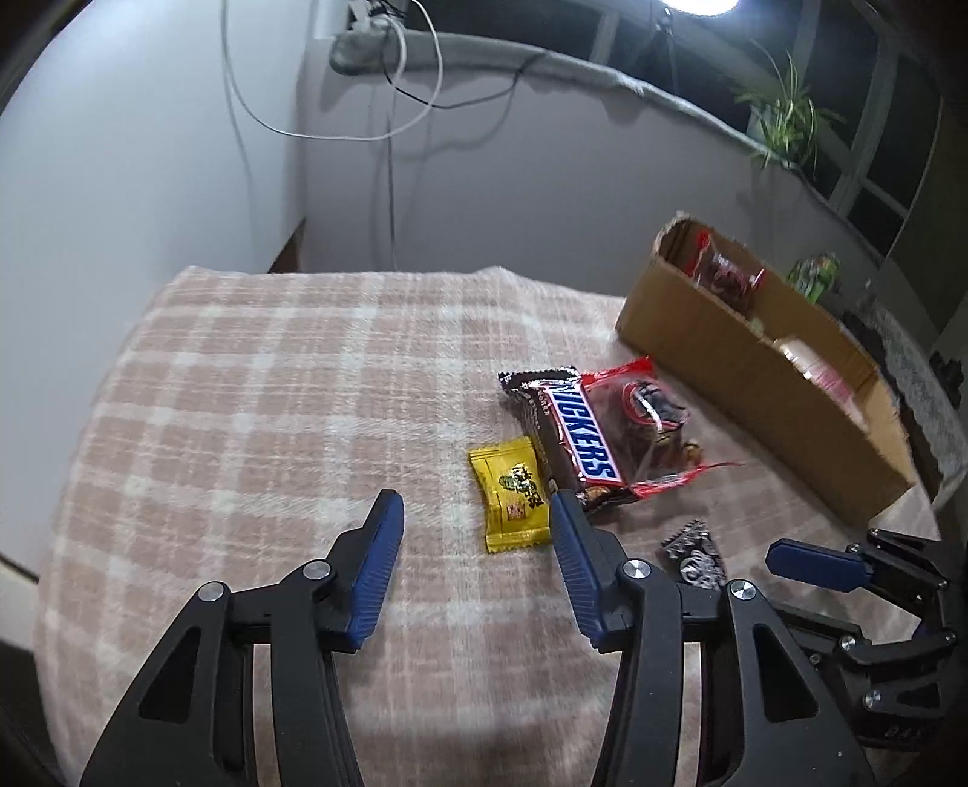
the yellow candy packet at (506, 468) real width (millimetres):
22
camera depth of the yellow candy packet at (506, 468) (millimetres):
147
